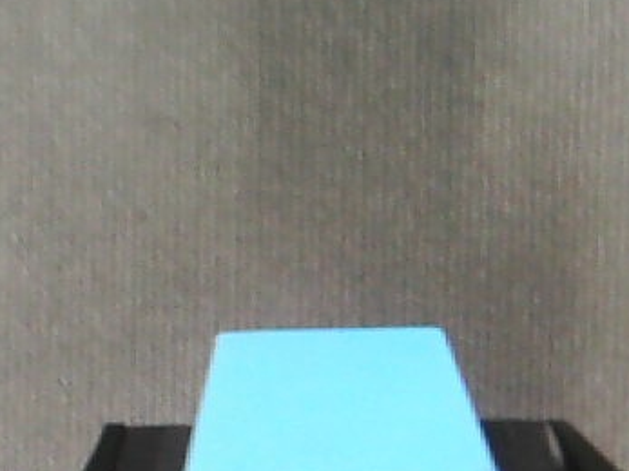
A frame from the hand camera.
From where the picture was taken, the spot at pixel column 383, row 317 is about 8 in away.
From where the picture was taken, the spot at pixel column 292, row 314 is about 8 in away.
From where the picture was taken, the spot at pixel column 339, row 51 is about 8 in away.
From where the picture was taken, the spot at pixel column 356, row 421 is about 4 in away.
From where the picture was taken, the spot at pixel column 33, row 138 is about 8 in away.
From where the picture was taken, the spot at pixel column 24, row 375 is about 8 in away.
